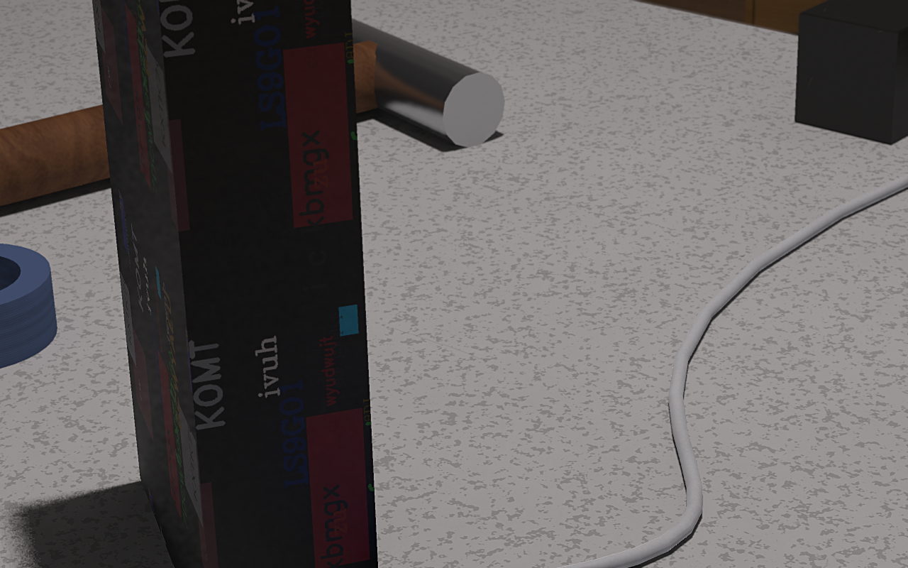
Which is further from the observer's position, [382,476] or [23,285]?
[23,285]

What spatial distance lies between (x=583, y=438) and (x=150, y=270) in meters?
0.141

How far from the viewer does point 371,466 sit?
0.437 m

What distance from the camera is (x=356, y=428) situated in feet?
1.420

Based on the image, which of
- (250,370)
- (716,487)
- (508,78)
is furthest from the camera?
(508,78)

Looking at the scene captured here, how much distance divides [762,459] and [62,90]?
37.6 cm

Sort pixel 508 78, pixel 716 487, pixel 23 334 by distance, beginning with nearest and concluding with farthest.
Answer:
pixel 716 487 < pixel 23 334 < pixel 508 78

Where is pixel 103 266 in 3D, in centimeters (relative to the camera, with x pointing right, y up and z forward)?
(-10.9, 0.5, 65.1)

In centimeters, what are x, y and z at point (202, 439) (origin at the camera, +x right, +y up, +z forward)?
(-5.1, -3.1, 42.3)

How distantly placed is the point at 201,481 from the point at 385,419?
132 millimetres

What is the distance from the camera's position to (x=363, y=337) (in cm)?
42.5

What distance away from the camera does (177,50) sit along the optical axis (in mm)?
389

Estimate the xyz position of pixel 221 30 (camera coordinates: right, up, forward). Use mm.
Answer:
(-43, 47, 390)

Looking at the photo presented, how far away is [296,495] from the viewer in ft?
1.425

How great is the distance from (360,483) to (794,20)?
1.993 metres

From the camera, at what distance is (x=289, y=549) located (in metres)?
0.439

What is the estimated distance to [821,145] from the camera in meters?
0.729

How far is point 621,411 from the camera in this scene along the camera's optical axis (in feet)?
1.821

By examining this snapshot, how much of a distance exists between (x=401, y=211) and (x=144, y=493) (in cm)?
18.9

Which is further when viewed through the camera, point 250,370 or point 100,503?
point 100,503

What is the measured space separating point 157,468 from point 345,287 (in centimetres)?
9.5

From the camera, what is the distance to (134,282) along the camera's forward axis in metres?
0.480
